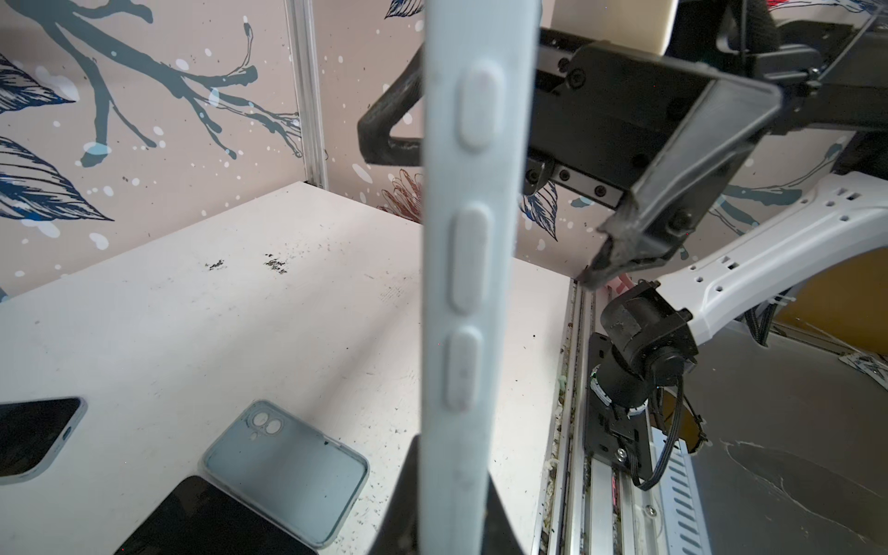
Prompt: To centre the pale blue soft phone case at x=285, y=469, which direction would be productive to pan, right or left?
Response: Left.

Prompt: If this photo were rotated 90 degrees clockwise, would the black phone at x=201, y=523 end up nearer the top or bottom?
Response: Top.

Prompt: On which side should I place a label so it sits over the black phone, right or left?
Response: Left.

